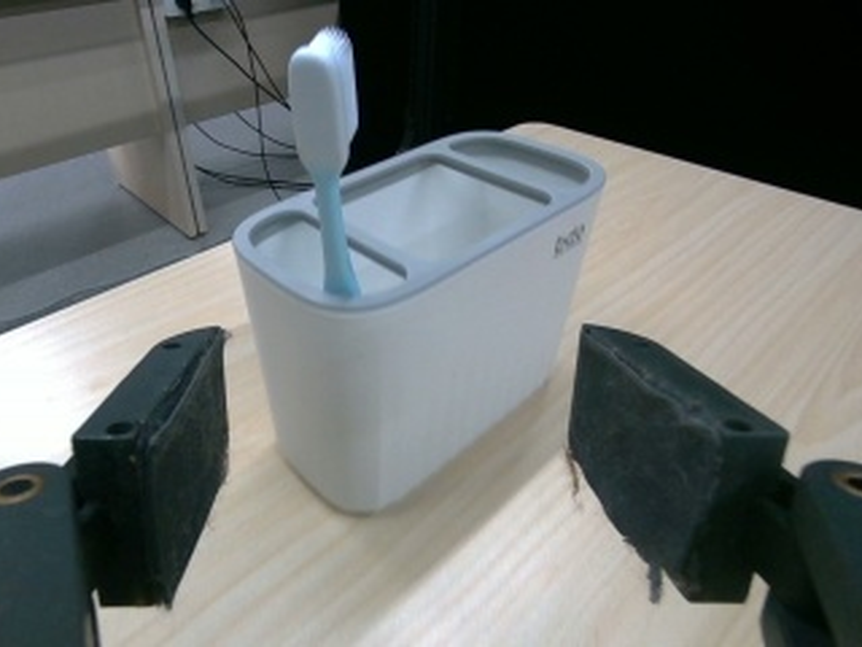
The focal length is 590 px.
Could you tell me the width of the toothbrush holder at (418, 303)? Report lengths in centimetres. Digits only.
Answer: 13.9
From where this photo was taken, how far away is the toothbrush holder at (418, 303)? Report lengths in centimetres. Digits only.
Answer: 18.2
